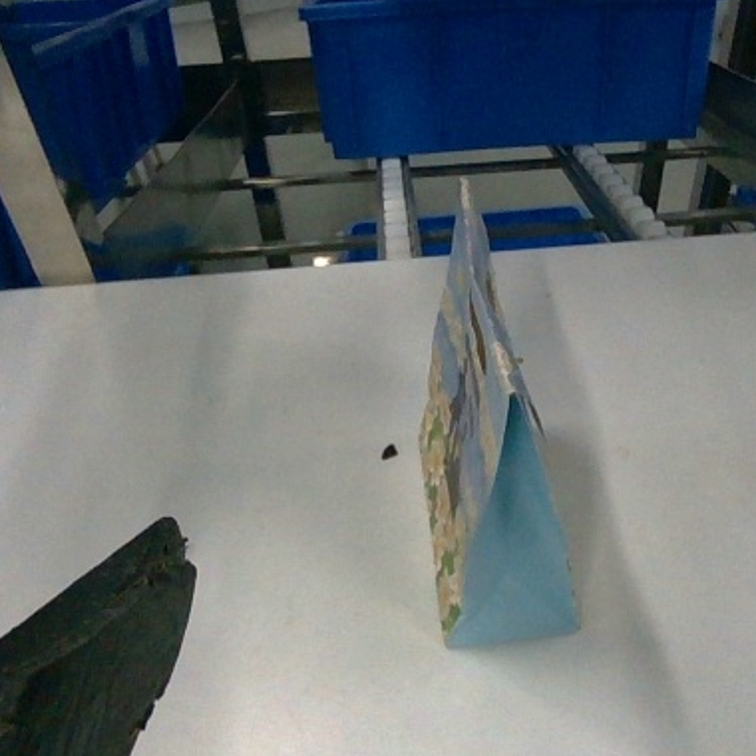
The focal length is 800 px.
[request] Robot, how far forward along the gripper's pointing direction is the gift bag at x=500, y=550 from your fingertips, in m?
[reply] around 0.149m
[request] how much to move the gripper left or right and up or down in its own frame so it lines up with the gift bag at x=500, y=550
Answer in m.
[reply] right 0.009m and down 0.139m
